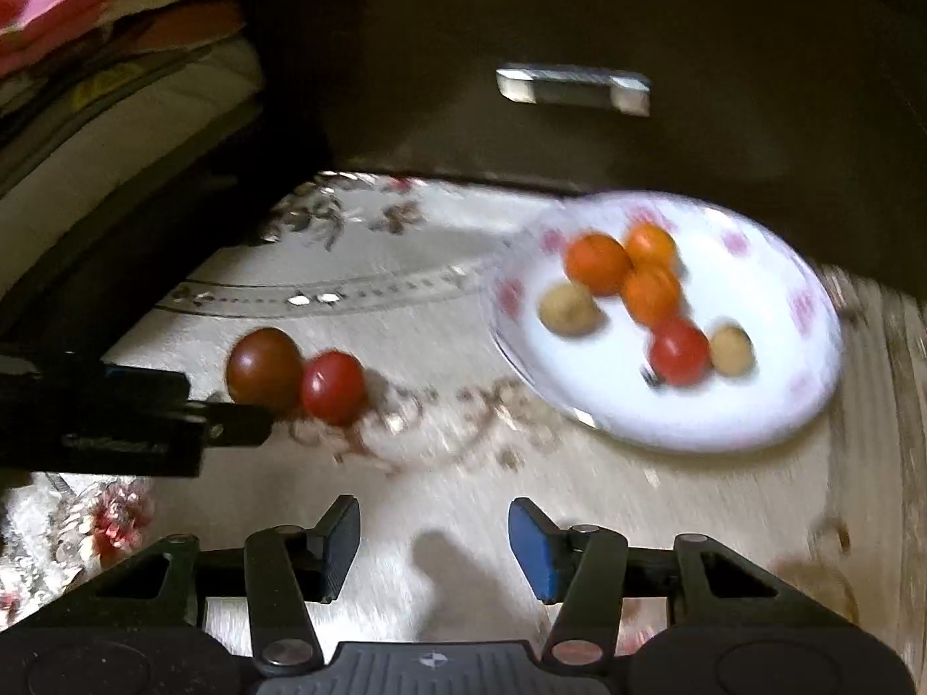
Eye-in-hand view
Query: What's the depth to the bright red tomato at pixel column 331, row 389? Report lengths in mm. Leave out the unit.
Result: 219
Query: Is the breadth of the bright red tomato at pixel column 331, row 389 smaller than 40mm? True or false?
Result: True
